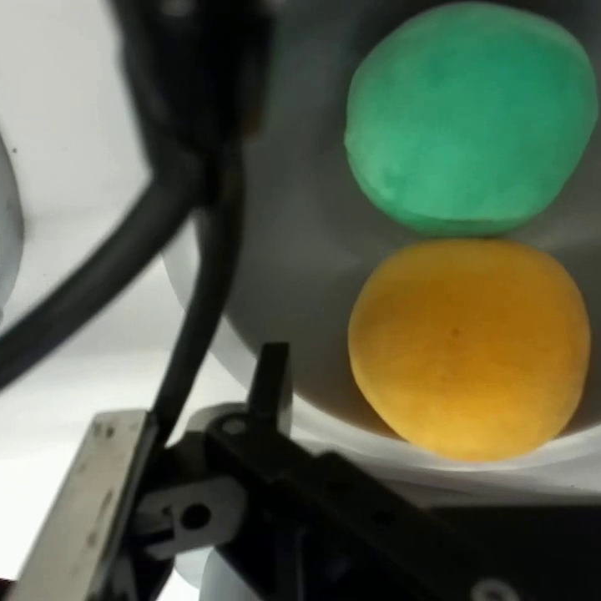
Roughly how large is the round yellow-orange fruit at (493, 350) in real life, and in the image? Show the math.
Real size ≈ 6.1 cm
Edge pixels: (349, 350), (588, 350)
Size in pixels = 588 - 349 = 239 px
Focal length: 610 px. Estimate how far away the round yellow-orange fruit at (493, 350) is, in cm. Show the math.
Depth = focal length · real size / size in pixels = 610 · 6.1 / 239 = 15.6 cm
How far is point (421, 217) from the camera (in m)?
0.149
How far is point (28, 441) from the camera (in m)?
0.207
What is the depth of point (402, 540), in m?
0.081
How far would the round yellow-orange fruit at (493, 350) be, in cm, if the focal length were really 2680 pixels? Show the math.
Depth = focal length · real size / size in pixels = 2680 · 6.1 / 239 = 68.4 cm
